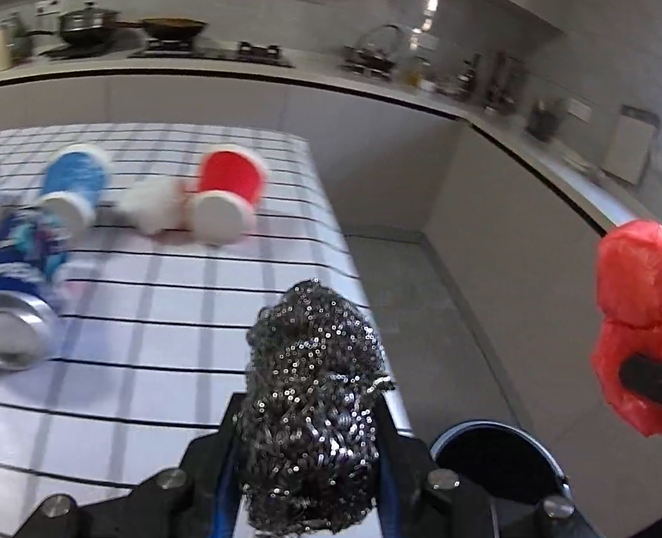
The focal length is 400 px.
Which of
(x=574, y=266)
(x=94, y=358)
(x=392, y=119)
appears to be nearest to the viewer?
(x=94, y=358)

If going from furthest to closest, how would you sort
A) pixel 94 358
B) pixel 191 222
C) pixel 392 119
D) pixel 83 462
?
pixel 392 119 > pixel 191 222 > pixel 94 358 > pixel 83 462

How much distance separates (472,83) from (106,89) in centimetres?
184.3

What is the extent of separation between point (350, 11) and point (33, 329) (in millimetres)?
2185

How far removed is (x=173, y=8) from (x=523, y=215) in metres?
1.922

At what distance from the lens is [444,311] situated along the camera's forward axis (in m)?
1.765

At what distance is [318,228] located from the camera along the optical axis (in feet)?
1.253

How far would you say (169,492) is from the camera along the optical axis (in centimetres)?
6.5

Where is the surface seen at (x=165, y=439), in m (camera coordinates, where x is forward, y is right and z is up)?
(0.177, -0.086, -0.088)

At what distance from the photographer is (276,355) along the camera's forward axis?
102mm

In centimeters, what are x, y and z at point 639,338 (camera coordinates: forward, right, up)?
(15.0, 15.5, -3.0)

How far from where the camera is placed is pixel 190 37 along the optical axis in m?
1.538

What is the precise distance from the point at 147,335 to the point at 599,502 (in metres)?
1.327

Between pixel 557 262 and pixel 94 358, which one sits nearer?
pixel 94 358

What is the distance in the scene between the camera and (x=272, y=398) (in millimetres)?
91

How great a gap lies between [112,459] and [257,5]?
2144mm

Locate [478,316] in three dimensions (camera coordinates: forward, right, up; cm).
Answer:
(163.3, 65.0, -19.6)

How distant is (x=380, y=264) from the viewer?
6.385ft

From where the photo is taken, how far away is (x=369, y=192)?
1.923 metres

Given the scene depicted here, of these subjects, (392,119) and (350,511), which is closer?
(350,511)

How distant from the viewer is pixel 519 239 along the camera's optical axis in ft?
4.594

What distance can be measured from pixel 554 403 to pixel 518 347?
0.931ft

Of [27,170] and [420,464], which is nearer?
[420,464]
